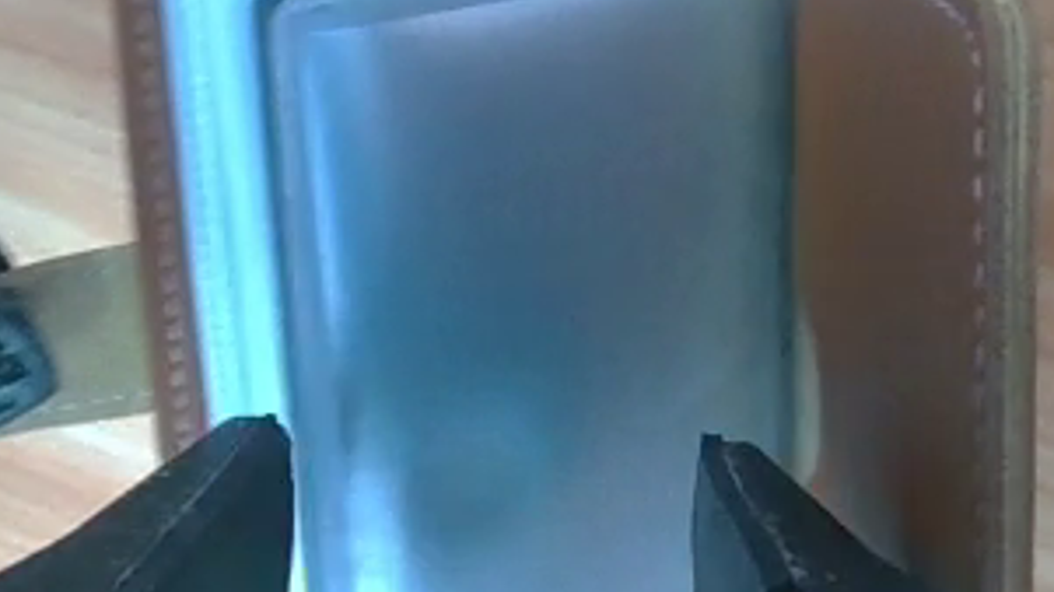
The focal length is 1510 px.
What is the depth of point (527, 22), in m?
0.145
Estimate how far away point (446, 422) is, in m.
0.149
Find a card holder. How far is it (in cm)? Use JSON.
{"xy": [586, 113], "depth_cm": 15.0}
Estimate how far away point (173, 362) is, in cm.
16.5
